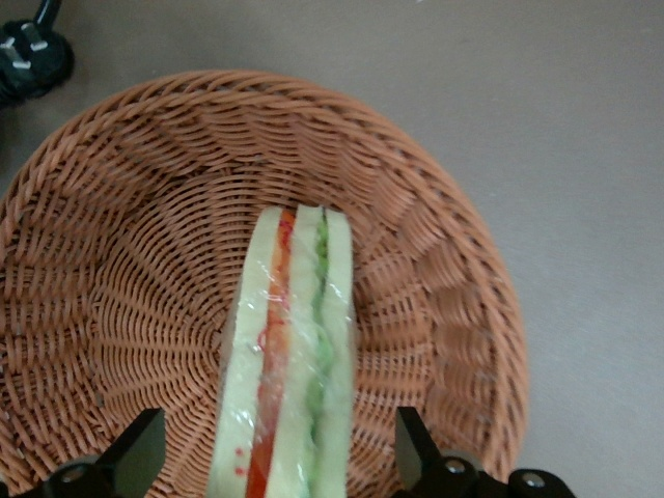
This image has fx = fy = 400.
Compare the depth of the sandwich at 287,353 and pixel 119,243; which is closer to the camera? the sandwich at 287,353
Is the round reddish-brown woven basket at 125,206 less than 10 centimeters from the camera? no
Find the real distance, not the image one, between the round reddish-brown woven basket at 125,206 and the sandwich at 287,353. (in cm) around 15.0 centimeters
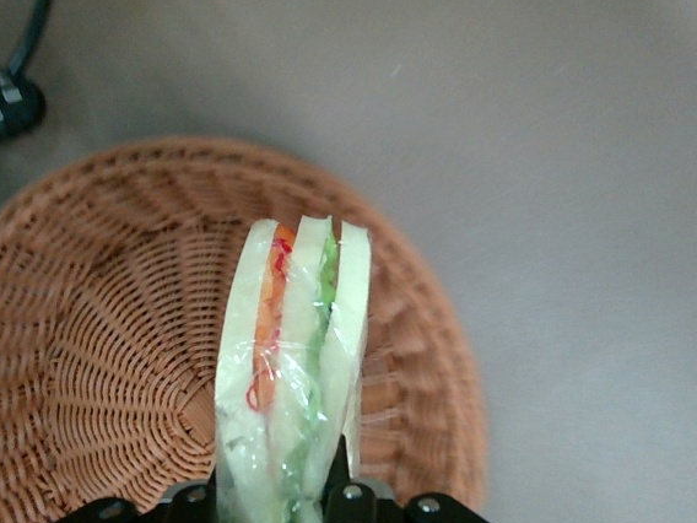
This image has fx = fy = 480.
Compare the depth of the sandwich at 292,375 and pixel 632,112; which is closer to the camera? the sandwich at 292,375
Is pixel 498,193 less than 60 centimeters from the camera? yes
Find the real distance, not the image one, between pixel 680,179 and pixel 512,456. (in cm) around 17.7 centimeters
